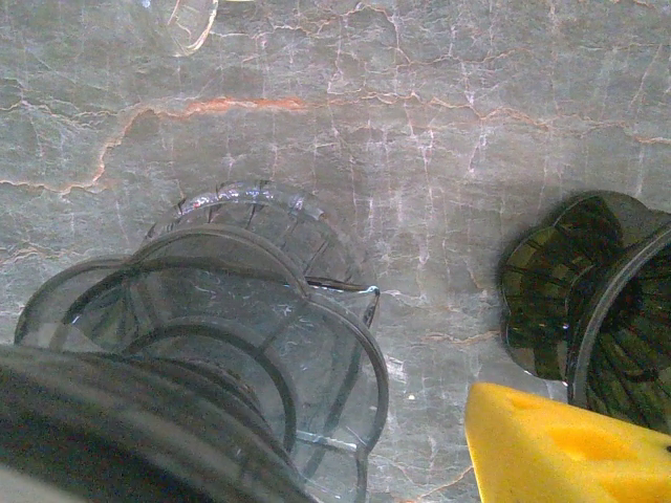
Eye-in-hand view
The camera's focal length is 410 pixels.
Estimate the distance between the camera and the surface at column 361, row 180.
Its depth is about 19.0 centimetres.
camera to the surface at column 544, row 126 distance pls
Approximately 18.5 centimetres.
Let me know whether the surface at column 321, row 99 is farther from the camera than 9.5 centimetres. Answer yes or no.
yes
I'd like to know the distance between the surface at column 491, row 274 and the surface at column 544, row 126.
That's roughly 7.2 centimetres.
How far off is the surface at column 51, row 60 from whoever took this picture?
It's roughly 18.2 centimetres from the lens.
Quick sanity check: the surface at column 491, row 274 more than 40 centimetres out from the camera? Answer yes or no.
no
